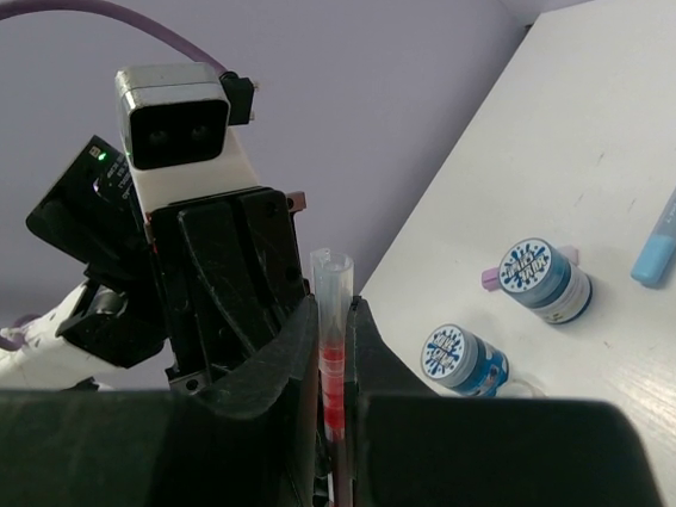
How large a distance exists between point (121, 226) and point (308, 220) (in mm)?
539

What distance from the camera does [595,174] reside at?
52.6 centimetres

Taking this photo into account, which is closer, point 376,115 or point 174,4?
point 174,4

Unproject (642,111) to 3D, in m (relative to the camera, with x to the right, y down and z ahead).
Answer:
(0.347, -0.162, 0.515)

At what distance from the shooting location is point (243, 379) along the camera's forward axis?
8.4 centimetres

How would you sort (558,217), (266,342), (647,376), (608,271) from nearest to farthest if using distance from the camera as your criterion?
(266,342) → (647,376) → (608,271) → (558,217)

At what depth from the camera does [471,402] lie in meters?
0.033

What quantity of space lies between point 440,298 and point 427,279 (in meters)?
0.052

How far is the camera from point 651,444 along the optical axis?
0.354m

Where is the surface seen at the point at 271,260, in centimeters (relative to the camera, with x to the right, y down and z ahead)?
(-3.0, 0.3, 21.4)

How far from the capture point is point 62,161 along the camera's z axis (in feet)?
2.148

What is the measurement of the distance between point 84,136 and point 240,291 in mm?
575

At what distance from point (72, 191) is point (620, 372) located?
439mm

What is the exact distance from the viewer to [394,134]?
32.01 inches

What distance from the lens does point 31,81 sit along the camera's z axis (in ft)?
2.030

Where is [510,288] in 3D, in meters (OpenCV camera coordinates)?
(0.169, 0.034, 0.453)

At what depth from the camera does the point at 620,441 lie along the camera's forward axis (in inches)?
1.25

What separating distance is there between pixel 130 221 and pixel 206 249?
0.091 metres

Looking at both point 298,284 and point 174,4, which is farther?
point 174,4

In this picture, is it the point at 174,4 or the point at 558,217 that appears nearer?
the point at 558,217

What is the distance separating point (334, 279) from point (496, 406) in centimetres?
9.7

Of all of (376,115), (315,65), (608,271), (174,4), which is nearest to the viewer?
(608,271)

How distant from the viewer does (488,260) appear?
0.601m
